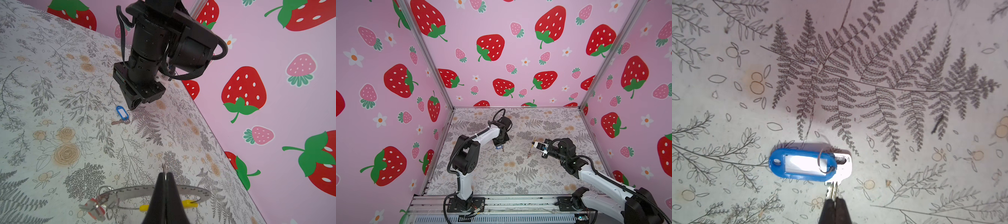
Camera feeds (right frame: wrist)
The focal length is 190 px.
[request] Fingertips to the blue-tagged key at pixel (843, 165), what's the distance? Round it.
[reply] Roughly 4 centimetres
